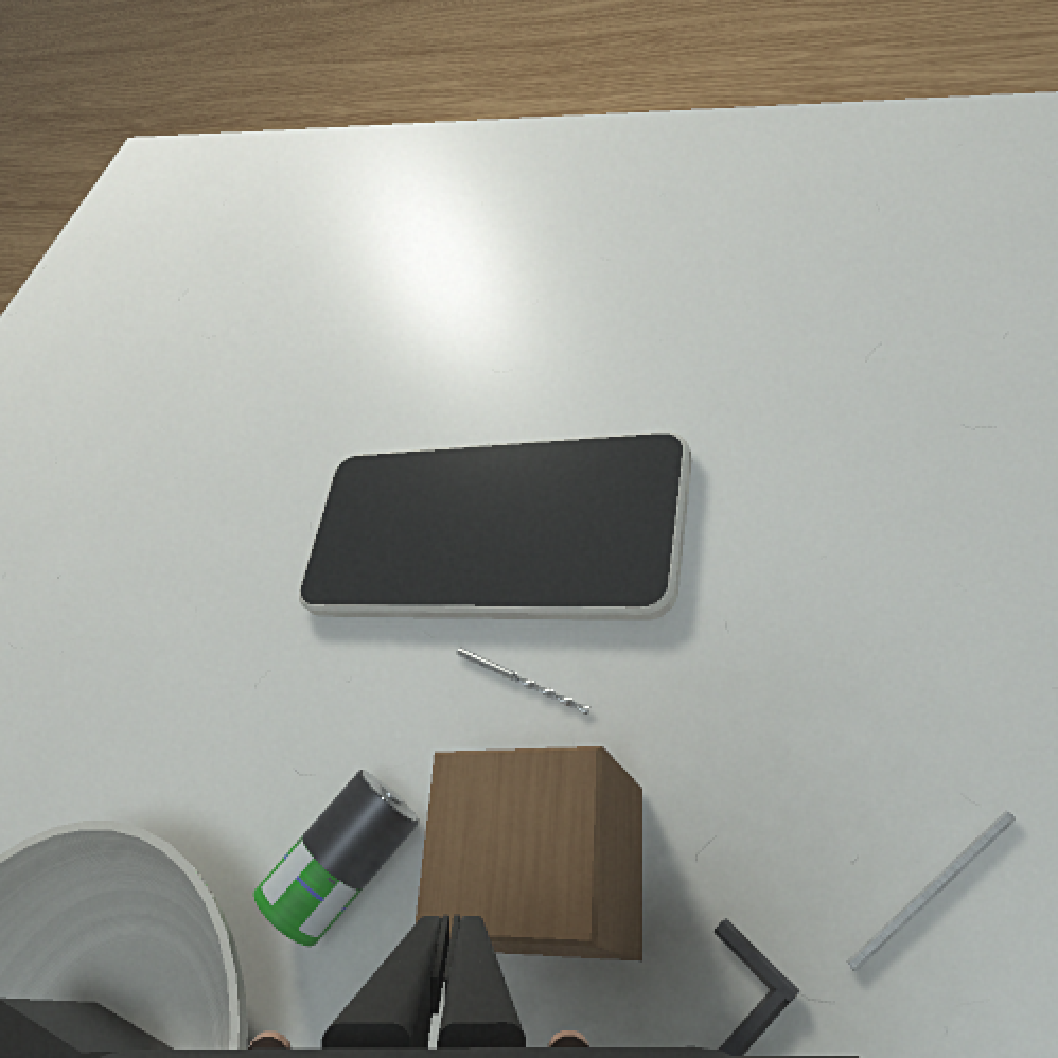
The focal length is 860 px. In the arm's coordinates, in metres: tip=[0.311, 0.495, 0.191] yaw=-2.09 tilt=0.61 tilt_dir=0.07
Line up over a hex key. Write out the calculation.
Hex key: at (768, 1003)
Where the gripper would land if it went straight down: (609, 970)
Gap right in the picture ~ 0.043 m
Gap up in the picture ~ -0.009 m
Picture right, in the arm's axes = (cos(yaw), sin(yaw)) = (cos(-2.09), sin(-2.09)) = (-0.496, -0.868)
Picture up, in the arm's axes = (-sin(yaw), cos(yaw)) = (0.868, -0.496)
Move = gap right * picture right + gap up * picture up = 0.043 * (-0.496, -0.868) + (-0.009) * (0.868, -0.496) = (-0.029, -0.033) m
Target = tip + move = (0.311, 0.495) + (-0.029, -0.033) = (0.282, 0.462) m
Distance to move = sqrt((-0.029)**2 + (-0.033)**2) = 0.044 m
Lined up already (within 0.02 m)? 0.044 >= 0.02, so no
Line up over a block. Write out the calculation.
Block: at (537, 851)
Where the gripper would land if it went straight down: (609, 970)
Gap right in the picture ~ -0.004 m
Gap up in the picture ~ 0.025 m
Picture right, in the arm's axes = (cos(yaw), sin(yaw)) = (cos(-2.09), sin(-2.09)) = (-0.496, -0.868)
Picture up, in the arm's axes = (-sin(yaw), cos(yaw)) = (0.868, -0.496)
Move = gap right * picture right + gap up * picture up = -0.004 * (-0.496, -0.868) + 0.025 * (0.868, -0.496) = (0.024, -0.009) m
Target = tip + move = (0.311, 0.495) + (0.024, -0.009) = (0.335, 0.486) m
Distance to move = sqrt(0.024**2 + (-0.009)**2) = 0.026 m
Lined up already (within 0.02 m)? 0.026 >= 0.02, so no
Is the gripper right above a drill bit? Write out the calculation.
Drill bit: at (514, 677)
Where the gripper would land if it went straight down: (609, 970)
Gap right in the picture ~ -0.028 m
Gap up in the picture ~ 0.093 m
Picture right, in the arm's axes = (cos(yaw), sin(yaw)) = (cos(-2.09), sin(-2.09)) = (-0.496, -0.868)
Picture up, in the arm's axes = (-sin(yaw), cos(yaw)) = (0.868, -0.496)
Move = gap right * picture right + gap up * picture up = -0.028 * (-0.496, -0.868) + 0.093 * (0.868, -0.496) = (0.095, -0.022) m
Target = tip + move = (0.311, 0.495) + (0.095, -0.022) = (0.406, 0.473) m
Distance to move = sqrt(0.095**2 + (-0.022)**2) = 0.098 m
Lined up (within 0.02 m)? 0.098 >= 0.02, so no
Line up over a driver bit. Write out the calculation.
Driver bit: at (931, 891)
Where the gripper would land if it went straight down: (609, 970)
Gap right in the picture ~ 0.087 m
Gap up in the picture ~ 0.017 m
Picture right, in the arm's axes = (cos(yaw), sin(yaw)) = (cos(-2.09), sin(-2.09)) = (-0.496, -0.868)
Picture up, in the arm's axes = (-sin(yaw), cos(yaw)) = (0.868, -0.496)
Move = gap right * picture right + gap up * picture up = 0.087 * (-0.496, -0.868) + 0.017 * (0.868, -0.496) = (-0.028, -0.084) m
Target = tip + move = (0.311, 0.495) + (-0.028, -0.084) = (0.283, 0.411) m
Distance to move = sqrt((-0.028)**2 + (-0.084)**2) = 0.089 m
Lined up already (within 0.02 m)? 0.089 >= 0.02, so no
